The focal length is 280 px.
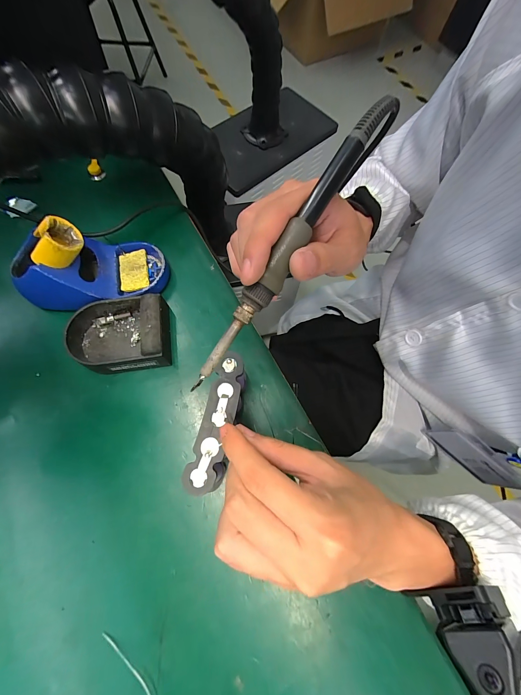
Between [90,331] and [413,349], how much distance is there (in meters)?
0.37

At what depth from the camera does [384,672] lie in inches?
9.01

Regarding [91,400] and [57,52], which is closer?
[91,400]

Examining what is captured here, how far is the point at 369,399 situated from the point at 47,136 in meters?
0.46

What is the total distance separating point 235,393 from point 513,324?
23.6cm

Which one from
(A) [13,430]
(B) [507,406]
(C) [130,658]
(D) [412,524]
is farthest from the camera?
(A) [13,430]

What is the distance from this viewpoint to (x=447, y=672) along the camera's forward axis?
227mm

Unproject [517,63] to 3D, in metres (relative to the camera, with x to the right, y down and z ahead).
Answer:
(0.167, -0.184, 0.181)

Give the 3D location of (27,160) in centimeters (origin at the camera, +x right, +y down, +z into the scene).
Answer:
(-23.4, -18.9, 28.1)

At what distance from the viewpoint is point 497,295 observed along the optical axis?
0.23 metres

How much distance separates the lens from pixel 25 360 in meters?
0.31

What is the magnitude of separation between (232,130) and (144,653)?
3.781 ft

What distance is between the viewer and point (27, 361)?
307 mm

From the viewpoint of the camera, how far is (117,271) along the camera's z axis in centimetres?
33.4

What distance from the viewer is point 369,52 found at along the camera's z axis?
1.96 metres

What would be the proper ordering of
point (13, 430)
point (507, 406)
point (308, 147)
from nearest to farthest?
point (507, 406) → point (13, 430) → point (308, 147)

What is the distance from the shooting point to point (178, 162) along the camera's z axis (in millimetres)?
366

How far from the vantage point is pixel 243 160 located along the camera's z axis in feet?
2.84

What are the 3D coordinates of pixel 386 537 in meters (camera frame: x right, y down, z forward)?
(0.079, 0.120, 0.176)

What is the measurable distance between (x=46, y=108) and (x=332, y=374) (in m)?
0.42

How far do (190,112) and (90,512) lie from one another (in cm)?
47.3

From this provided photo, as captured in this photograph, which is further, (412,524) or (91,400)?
(91,400)
